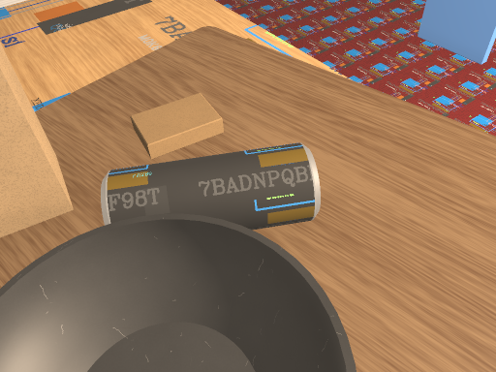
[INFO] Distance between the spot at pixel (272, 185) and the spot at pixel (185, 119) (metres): 0.135
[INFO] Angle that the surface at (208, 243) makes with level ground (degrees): 71
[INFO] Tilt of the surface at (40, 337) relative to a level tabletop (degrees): 51
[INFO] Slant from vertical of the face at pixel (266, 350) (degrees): 50
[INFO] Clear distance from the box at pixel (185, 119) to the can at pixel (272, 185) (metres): 0.050
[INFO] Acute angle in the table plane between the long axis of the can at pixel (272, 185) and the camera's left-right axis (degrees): 9
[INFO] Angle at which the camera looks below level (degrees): 46
